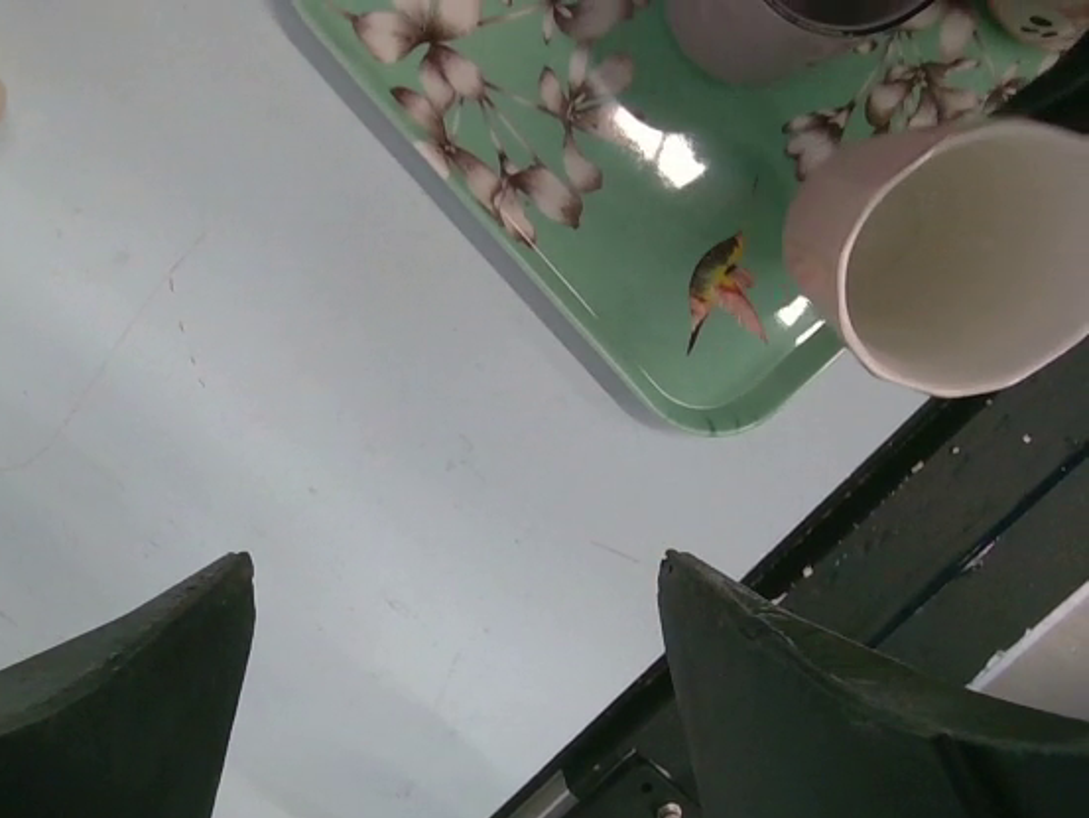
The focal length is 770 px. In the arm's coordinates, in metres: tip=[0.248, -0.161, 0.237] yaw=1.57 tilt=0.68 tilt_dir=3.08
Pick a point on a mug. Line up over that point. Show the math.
Mug: pixel (934, 241)
Where the gripper would land: (435, 422)
Gap right in the picture ≈ 0.184 m
Gap up in the picture ≈ 0.076 m
Picture right, in the arm's axes = (cos(yaw), sin(yaw)) = (cos(1.57), sin(1.57)) = (0.001, 1.000)
Picture up, in the arm's axes = (-sin(yaw), cos(yaw)) = (-1.000, 0.001)
Move = gap right × picture right + gap up × picture up = 0.184 × (0.001, 1.000) + 0.076 × (-1.000, 0.001) = (-0.076, 0.184) m
New position = tip + move = (0.248, -0.161) + (-0.076, 0.184) = (0.172, 0.023) m
Distance to move = √((-0.076)² + 0.184²) = 0.199 m
Lined up to begin with (within 0.02 m)? 0.199 ≥ 0.02, so no
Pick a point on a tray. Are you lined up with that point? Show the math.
Tray: pixel (631, 178)
Where the gripper would land: (435, 422)
Gap right in the picture ≈ 0.089 m
Gap up in the picture ≈ 0.112 m
Picture right, in the arm's axes = (cos(yaw), sin(yaw)) = (cos(1.57), sin(1.57)) = (0.001, 1.000)
Picture up, in the arm's axes = (-sin(yaw), cos(yaw)) = (-1.000, 0.001)
Move = gap right × picture right + gap up × picture up = 0.089 × (0.001, 1.000) + 0.112 × (-1.000, 0.001) = (-0.112, 0.089) m
New position = tip + move = (0.248, -0.161) + (-0.112, 0.089) = (0.136, -0.072) m
Distance to move = √((-0.112)² + 0.089²) = 0.143 m
Lined up (within 0.02 m)? 0.143 ≥ 0.02, so no
